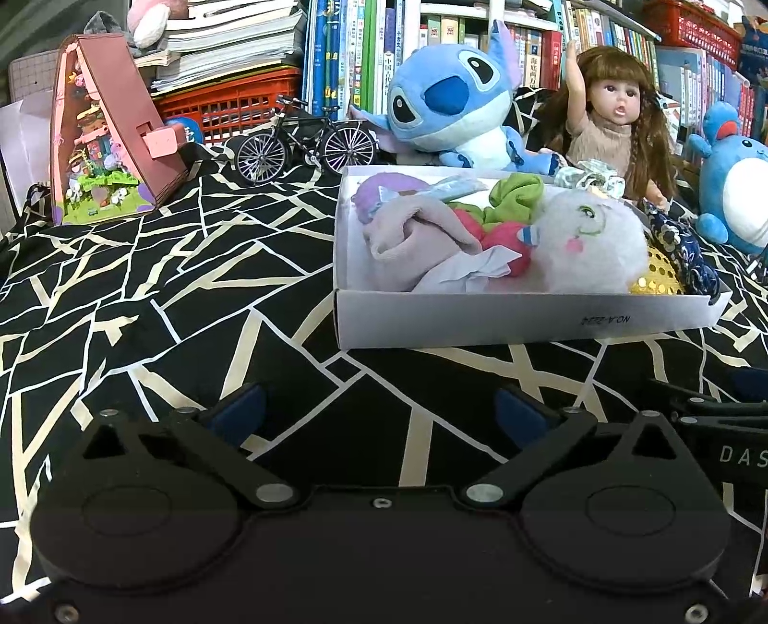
The red basket near [225, 109] has a depth from the camera of 41.2 cm.
From the viewpoint of this photo, the white box near [505, 315] is 17.3 cm away.
The estimated width of the mauve cloth near [414, 233] is 4.3 cm.
